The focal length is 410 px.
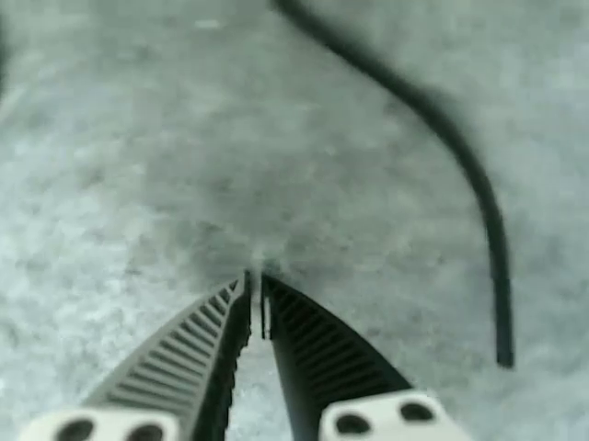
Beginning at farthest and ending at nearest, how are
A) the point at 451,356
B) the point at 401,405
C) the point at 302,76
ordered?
the point at 451,356 > the point at 302,76 > the point at 401,405

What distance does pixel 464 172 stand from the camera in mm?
107

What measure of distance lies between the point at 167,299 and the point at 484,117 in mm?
97

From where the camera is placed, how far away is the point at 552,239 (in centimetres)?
11.6

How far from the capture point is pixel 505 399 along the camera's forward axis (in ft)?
0.465

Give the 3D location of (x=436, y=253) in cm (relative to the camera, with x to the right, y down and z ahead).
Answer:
(4.0, 0.9, 11.6)

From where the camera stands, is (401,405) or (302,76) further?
(302,76)

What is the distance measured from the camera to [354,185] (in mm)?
107

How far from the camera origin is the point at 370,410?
0.073 meters

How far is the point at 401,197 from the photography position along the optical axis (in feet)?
0.357

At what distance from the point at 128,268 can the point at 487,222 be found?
9.9cm

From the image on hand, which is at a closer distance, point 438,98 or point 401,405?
point 401,405

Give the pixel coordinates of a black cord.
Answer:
[460,156]

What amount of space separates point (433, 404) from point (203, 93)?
0.080 m

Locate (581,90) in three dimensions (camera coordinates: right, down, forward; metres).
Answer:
(0.069, -0.031, 0.100)

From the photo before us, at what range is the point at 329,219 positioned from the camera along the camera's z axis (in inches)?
4.35

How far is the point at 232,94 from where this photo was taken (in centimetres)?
9.6

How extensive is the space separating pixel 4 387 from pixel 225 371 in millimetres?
86
